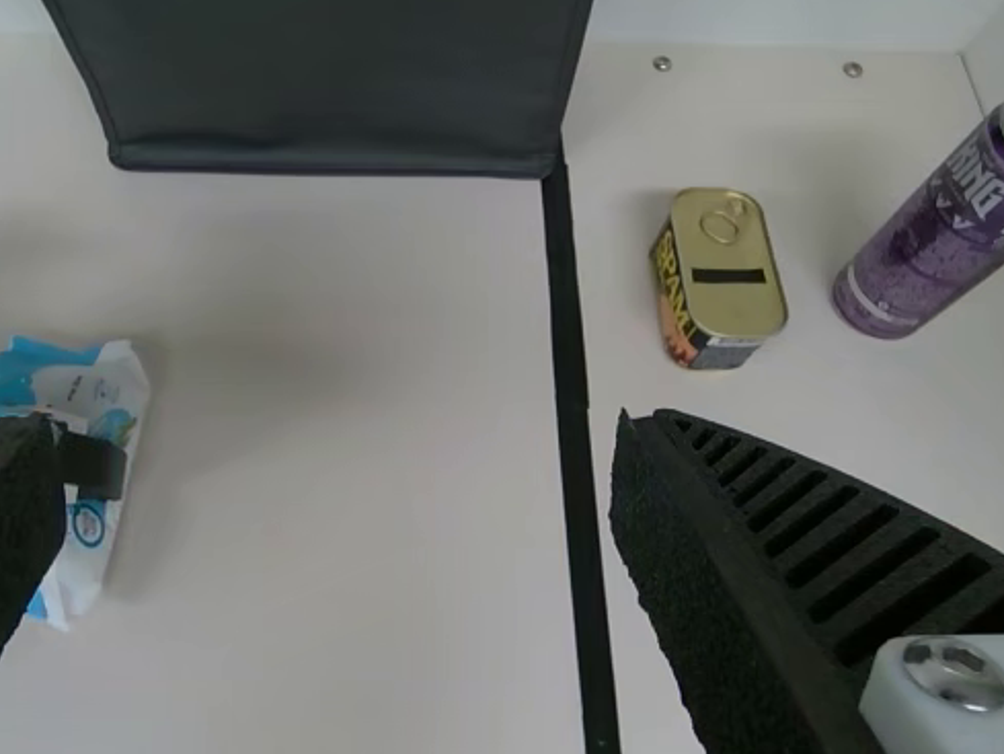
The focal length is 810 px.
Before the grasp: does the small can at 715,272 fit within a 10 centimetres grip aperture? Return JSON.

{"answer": true}

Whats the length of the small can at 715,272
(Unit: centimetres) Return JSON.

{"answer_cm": 11.0}

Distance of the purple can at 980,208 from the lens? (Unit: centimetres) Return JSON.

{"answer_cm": 39.2}

